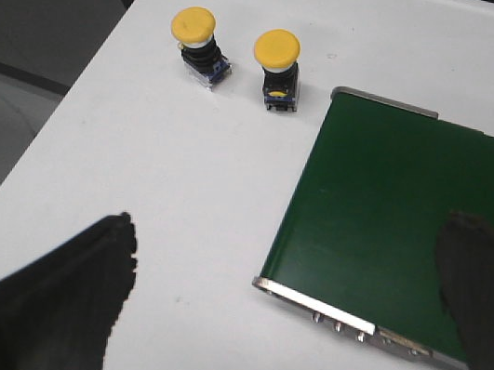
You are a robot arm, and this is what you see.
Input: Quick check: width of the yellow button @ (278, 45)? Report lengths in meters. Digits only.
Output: 0.036
